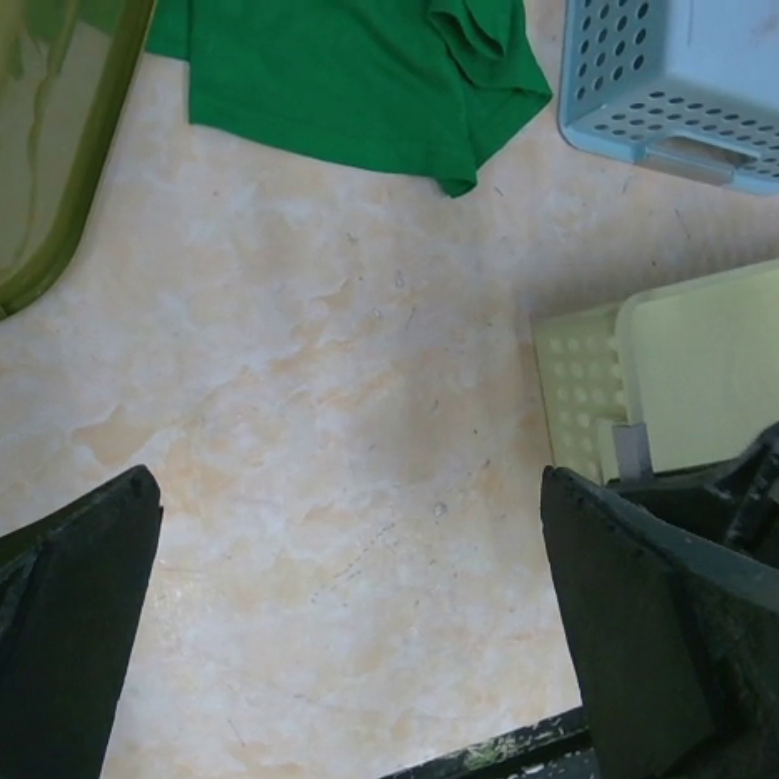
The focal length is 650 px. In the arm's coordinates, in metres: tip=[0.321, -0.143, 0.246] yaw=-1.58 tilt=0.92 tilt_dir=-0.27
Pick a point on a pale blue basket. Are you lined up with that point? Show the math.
Pale blue basket: at (744, 95)
Spot straight below the gripper: (225, 438)
Gap right in the image ≈ 0.285 m
Gap up in the image ≈ 0.197 m
Image right, in the arm's axes = (cos(yaw), sin(yaw)) = (cos(-1.58), sin(-1.58)) = (-0.009, -1.000)
Image up, in the arm's axes = (-sin(yaw), cos(yaw)) = (1.000, -0.009)
Move = gap right × image right + gap up × image up = 0.285 × (-0.009, -1.000) + 0.197 × (1.000, -0.009) = (0.194, -0.287) m
Target = tip + move = (0.321, -0.143) + (0.194, -0.287) = (0.515, -0.430) m
Distance to move = √(0.194² + (-0.287)²) = 0.346 m
Lined up (within 0.02 m)? 0.346 ≥ 0.02, so no
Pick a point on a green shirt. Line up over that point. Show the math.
Green shirt: at (417, 87)
Spot straight below the gripper: (225, 438)
Gap right in the image ≈ 0.107 m
Gap up in the image ≈ 0.202 m
Image right, in the arm's axes = (cos(yaw), sin(yaw)) = (cos(-1.58), sin(-1.58)) = (-0.009, -1.000)
Image up, in the arm's axes = (-sin(yaw), cos(yaw)) = (1.000, -0.009)
Move = gap right × image right + gap up × image up = 0.107 × (-0.009, -1.000) + 0.202 × (1.000, -0.009) = (0.201, -0.109) m
Target = tip + move = (0.321, -0.143) + (0.201, -0.109) = (0.522, -0.252) m
Distance to move = √(0.201² + (-0.109)²) = 0.229 m
Already lined up (within 0.02 m)? 0.229 ≥ 0.02, so no
